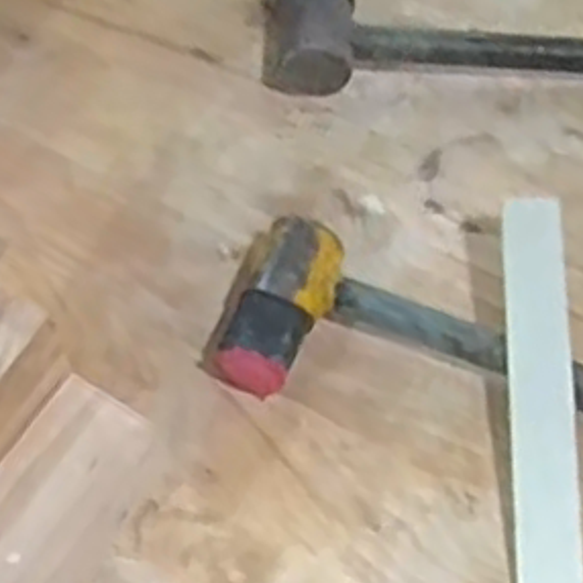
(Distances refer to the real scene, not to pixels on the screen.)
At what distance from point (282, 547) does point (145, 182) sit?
0.798 feet

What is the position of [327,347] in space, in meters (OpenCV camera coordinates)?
(0.020, 0.032, 0.661)

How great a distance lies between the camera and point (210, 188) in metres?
0.712

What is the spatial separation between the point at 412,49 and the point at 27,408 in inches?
13.15

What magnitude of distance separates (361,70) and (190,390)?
240 mm

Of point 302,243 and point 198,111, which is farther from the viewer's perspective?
point 198,111

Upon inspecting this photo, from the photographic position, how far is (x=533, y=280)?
631mm

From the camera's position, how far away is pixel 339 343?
0.662 m

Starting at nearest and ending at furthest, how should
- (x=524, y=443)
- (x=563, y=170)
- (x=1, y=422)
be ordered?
(x=1, y=422) → (x=524, y=443) → (x=563, y=170)

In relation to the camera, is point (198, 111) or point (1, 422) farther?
point (198, 111)

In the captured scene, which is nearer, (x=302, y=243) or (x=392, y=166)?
(x=302, y=243)

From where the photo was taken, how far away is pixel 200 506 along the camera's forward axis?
0.613 metres

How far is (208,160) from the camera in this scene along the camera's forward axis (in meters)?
0.722

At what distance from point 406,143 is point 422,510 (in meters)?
0.237

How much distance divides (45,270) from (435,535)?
0.891ft

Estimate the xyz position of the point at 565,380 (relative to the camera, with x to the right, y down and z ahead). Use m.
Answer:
(0.143, 0.046, 0.612)

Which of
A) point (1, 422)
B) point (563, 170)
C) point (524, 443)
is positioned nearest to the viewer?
point (1, 422)

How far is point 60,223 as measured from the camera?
0.705 m

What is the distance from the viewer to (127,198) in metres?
0.712

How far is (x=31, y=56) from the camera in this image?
76.9 centimetres

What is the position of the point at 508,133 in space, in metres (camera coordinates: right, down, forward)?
(0.132, -0.095, 0.731)

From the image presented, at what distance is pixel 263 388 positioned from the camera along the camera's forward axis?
0.621 m

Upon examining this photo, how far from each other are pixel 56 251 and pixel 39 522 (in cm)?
20.8
